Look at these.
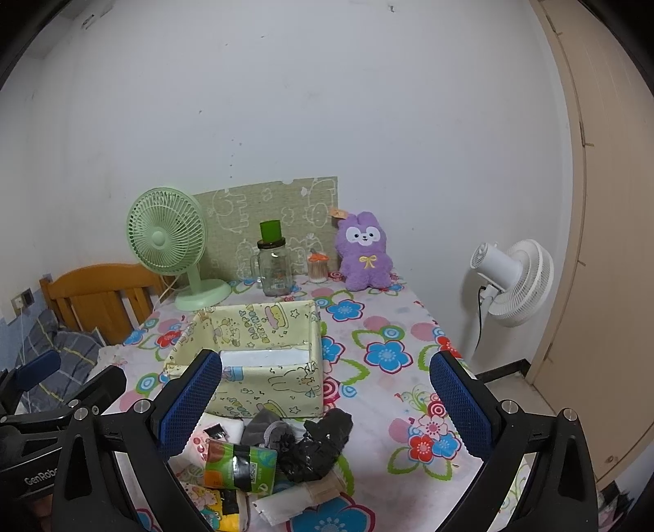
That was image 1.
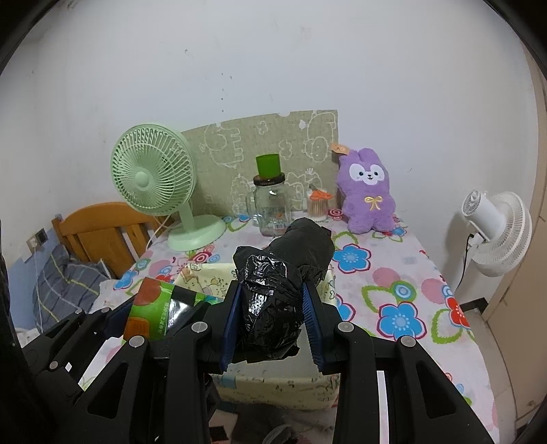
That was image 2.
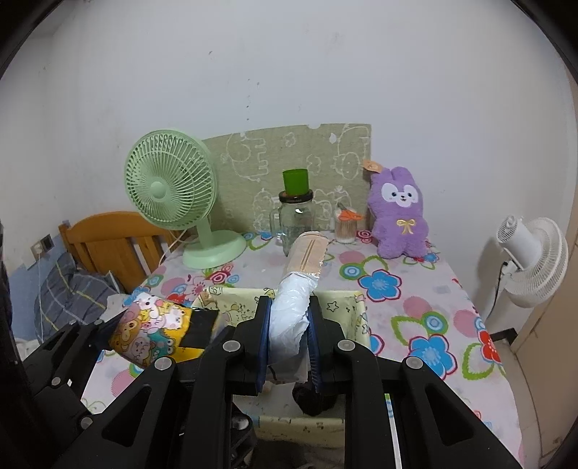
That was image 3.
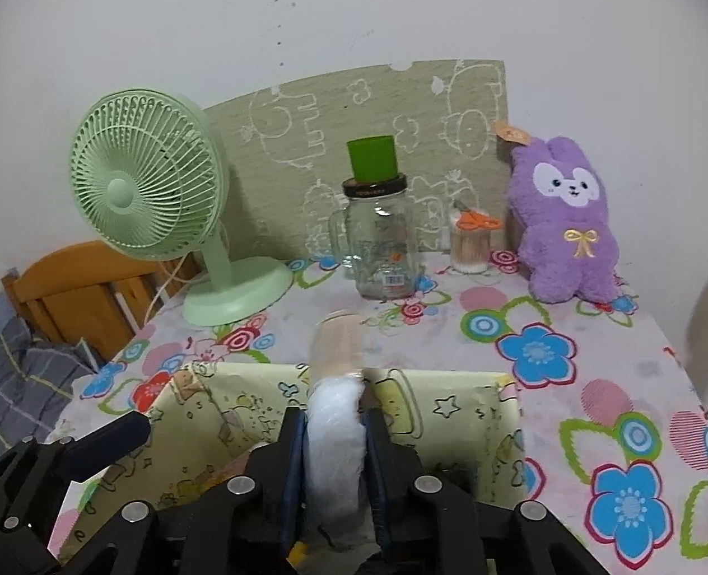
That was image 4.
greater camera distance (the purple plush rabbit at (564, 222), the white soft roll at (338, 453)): The purple plush rabbit
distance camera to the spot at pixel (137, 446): 0.137m
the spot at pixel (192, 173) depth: 0.305m
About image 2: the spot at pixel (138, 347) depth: 0.060m
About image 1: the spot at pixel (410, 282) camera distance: 0.794m
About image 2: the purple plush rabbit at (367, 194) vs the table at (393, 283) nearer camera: The table
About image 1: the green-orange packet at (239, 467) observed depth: 0.187m
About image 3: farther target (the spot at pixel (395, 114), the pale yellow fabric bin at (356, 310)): The spot at pixel (395, 114)
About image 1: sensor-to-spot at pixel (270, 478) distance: 0.189m
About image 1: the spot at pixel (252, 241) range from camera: 0.718m
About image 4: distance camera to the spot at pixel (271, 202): 0.529m
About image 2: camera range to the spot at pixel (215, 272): 0.269m
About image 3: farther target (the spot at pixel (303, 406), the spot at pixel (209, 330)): The spot at pixel (303, 406)
